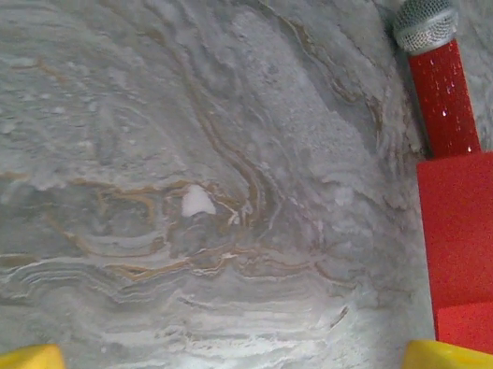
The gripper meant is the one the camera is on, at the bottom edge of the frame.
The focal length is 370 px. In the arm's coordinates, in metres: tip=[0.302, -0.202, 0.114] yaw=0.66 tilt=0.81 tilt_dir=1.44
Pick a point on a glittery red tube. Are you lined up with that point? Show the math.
Glittery red tube: pixel (438, 70)
Going straight down, the gripper lands at: (104, 313)
Error right in the image ≈ 0.274 m
Error up in the image ≈ 0.190 m
Image right, in the arm's axes = (cos(yaw), sin(yaw)) = (cos(0.66), sin(0.66)) = (0.790, 0.613)
Image up, in the arm's axes = (-sin(yaw), cos(yaw)) = (-0.613, 0.790)
Move = error right · image right + error up · image up = 0.274 · (0.790, 0.613) + 0.190 · (-0.613, 0.790) = (0.100, 0.318) m
Target = tip + move = (0.302, -0.202) + (0.100, 0.318) = (0.402, 0.116) m
Length of the move = √(0.100² + 0.318²) = 0.333 m
Lined up (within 0.02 m)? 0.333 ≥ 0.02, so no
